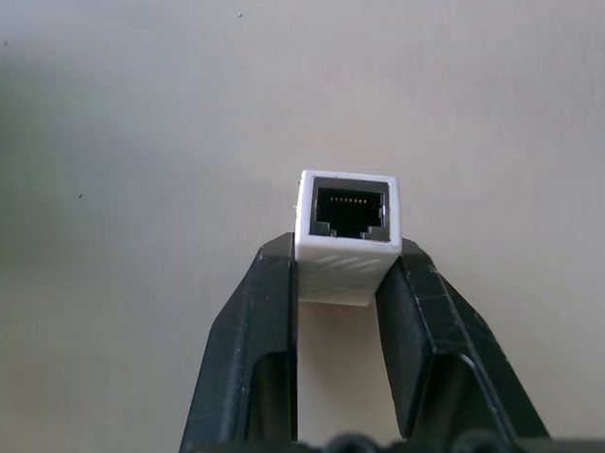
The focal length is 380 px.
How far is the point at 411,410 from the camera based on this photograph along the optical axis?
0.220 feet

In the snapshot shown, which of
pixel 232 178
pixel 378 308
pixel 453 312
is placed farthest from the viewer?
pixel 232 178

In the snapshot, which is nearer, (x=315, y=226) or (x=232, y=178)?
(x=315, y=226)

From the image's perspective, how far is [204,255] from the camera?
10.6cm

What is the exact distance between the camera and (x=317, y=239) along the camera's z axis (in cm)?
7.7

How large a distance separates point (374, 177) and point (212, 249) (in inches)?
1.97

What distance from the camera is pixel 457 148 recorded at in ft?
0.409

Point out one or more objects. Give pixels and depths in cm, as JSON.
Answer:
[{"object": "white coupler", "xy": [345, 234], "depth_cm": 8.5}]

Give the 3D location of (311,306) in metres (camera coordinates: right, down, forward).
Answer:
(0.002, 0.021, 0.099)

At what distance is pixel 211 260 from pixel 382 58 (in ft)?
0.317

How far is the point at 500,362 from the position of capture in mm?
61

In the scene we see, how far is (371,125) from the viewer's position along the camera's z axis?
0.127m

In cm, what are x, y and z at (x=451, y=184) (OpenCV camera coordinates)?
(4.6, -1.3, 11.8)

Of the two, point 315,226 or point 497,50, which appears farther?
point 497,50

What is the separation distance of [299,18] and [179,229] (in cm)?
9.6

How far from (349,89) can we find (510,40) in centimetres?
7.1

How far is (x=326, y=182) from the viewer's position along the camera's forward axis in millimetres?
82

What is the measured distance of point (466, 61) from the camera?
0.141 m
